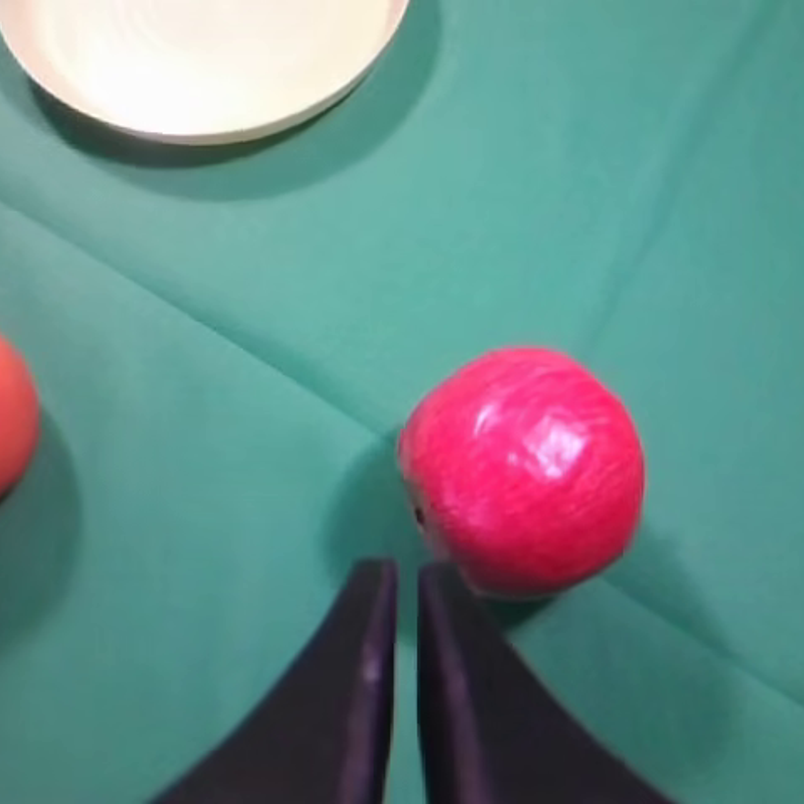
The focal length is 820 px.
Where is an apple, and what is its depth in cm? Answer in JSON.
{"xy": [521, 471], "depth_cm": 22.5}
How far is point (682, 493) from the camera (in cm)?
29.5
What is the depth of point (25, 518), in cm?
29.2
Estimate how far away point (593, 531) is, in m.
0.228
